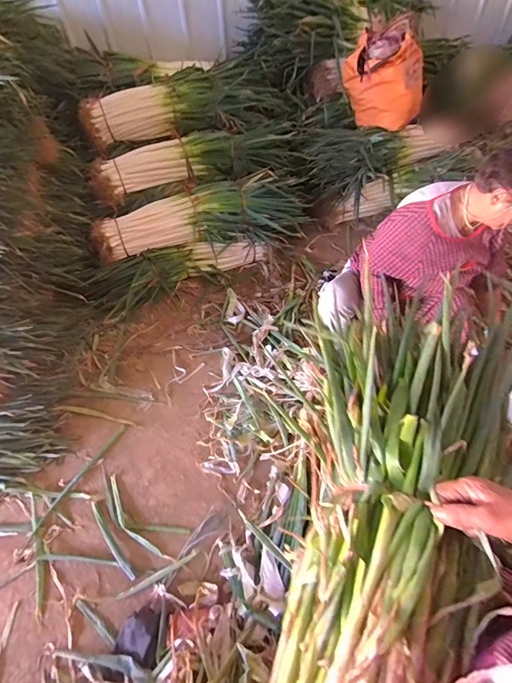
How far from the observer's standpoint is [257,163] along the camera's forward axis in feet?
6.28

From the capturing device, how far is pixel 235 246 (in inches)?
74.09

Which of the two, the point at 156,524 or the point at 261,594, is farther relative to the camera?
the point at 156,524

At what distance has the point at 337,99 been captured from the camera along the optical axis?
190.3 centimetres

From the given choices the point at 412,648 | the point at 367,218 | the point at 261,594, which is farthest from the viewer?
the point at 367,218

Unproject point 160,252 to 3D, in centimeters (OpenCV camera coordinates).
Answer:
(-46.3, -43.2, 184.5)

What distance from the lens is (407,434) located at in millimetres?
458

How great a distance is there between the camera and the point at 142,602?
44.51 inches

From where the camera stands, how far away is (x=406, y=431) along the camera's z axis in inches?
17.91

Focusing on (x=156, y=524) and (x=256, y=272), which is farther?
(x=256, y=272)

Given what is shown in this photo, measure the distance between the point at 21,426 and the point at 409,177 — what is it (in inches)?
82.92

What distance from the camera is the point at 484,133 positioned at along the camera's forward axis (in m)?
2.08

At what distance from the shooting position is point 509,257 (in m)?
1.81

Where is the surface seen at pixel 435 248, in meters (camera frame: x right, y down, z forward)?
(0.564, -0.293, 1.192)

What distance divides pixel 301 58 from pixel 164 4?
2.433 ft

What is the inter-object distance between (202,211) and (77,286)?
66.5cm

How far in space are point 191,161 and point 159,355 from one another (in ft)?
3.14

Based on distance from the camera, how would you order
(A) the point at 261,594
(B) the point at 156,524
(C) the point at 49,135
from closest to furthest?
(A) the point at 261,594 → (B) the point at 156,524 → (C) the point at 49,135

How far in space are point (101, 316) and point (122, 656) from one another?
51.20 inches

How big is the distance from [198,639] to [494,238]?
1.47m

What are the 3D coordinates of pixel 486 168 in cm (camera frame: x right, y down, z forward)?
(61.8, -46.3, 101.8)

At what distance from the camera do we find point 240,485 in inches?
53.07

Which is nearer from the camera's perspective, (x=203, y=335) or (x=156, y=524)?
(x=156, y=524)
